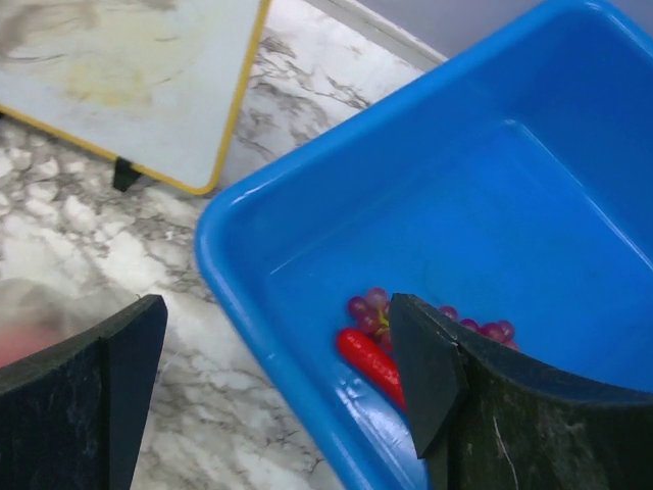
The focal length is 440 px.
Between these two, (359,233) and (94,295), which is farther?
(359,233)

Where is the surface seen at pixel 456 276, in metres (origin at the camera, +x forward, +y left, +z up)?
(0.410, -0.117, -0.028)

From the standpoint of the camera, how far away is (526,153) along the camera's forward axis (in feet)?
1.52

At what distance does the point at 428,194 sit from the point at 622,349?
0.22 metres

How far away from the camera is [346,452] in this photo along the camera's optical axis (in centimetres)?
23.5

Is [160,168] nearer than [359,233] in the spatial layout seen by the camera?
Yes

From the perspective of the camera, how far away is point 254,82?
1.477ft

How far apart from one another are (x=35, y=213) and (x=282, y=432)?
0.935ft

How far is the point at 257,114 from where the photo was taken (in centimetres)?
43.7

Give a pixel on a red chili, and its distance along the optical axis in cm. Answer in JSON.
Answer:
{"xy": [367, 360], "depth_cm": 34.5}

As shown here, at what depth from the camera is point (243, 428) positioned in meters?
0.34

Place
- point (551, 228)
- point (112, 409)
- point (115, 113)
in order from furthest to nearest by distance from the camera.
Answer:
point (551, 228) → point (115, 113) → point (112, 409)

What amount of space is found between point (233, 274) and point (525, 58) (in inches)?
12.47

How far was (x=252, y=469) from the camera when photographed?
337 mm

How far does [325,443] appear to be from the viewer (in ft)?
0.78

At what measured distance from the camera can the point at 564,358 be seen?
0.40 meters

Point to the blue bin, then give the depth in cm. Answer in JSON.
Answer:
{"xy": [515, 185], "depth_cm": 45.0}

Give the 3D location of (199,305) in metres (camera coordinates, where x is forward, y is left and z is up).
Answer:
(0.370, 0.109, -0.052)

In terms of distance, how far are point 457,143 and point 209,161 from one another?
24.7 centimetres
